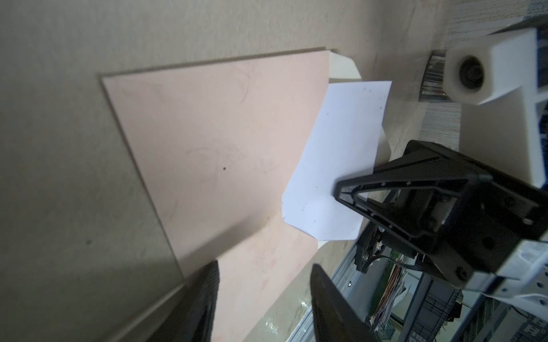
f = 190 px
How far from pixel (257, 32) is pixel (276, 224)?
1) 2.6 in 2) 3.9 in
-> 2
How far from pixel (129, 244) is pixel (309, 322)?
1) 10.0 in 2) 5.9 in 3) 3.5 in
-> 1
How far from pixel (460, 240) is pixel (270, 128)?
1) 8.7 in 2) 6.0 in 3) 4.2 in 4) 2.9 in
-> 2
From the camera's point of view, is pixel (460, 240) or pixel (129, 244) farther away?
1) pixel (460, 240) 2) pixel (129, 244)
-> 1
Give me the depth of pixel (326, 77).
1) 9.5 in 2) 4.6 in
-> 2
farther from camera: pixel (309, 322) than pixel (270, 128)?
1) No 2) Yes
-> 2
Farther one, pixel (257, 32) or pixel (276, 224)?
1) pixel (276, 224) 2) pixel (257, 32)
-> 1
